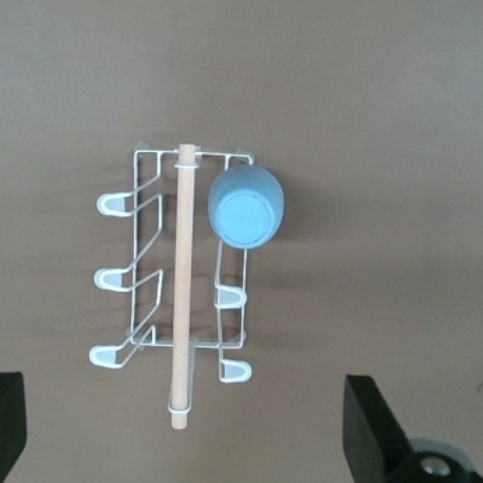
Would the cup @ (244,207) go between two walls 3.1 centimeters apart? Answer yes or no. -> No
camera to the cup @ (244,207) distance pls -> ~0.47 meters
